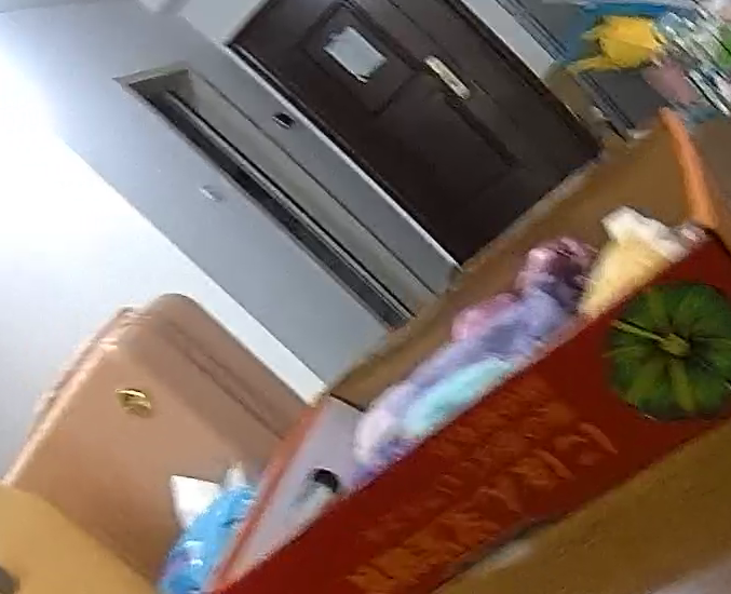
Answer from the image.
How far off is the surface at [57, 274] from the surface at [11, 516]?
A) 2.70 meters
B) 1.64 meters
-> A
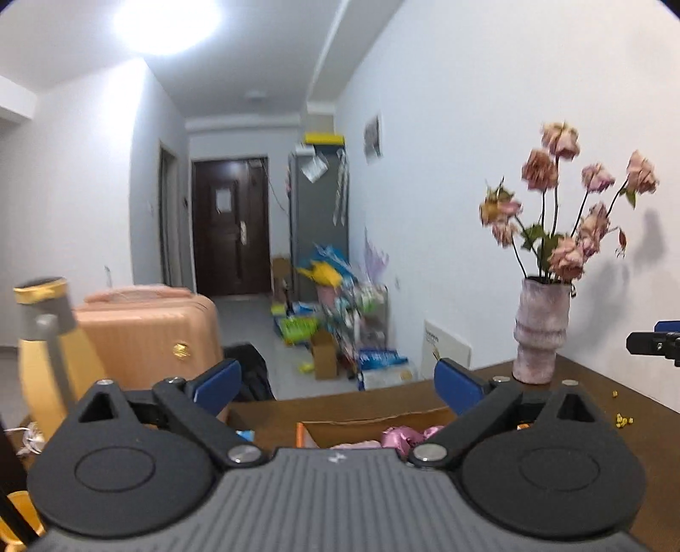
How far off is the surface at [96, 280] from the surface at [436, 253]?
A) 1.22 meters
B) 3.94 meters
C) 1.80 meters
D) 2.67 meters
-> D
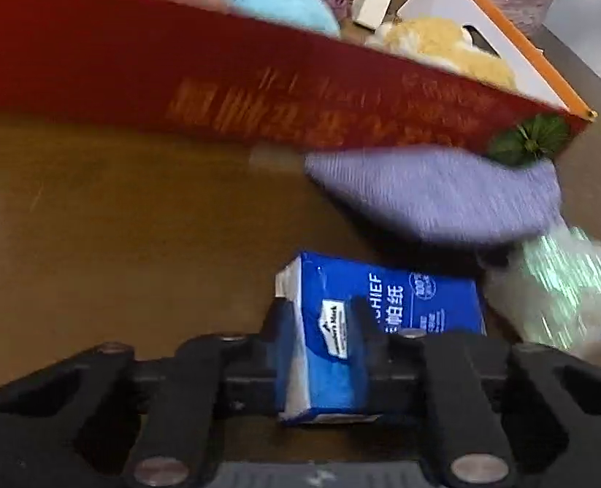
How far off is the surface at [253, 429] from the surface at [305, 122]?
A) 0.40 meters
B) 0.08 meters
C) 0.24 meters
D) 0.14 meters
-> D
